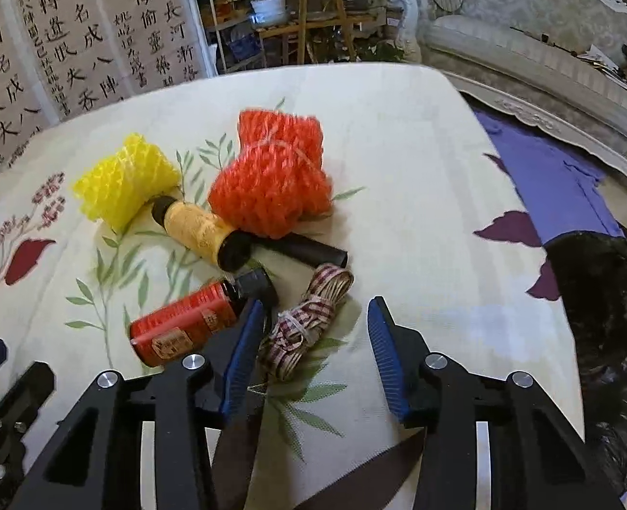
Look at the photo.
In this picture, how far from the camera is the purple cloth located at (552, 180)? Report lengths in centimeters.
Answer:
97.1 centimeters
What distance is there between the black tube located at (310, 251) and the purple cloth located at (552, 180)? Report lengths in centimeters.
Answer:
137.4 centimeters
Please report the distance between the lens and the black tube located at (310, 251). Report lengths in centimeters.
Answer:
14.8 centimeters
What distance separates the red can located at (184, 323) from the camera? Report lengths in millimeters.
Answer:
118 millimeters
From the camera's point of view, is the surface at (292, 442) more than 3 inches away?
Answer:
yes
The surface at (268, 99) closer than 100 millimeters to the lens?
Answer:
no
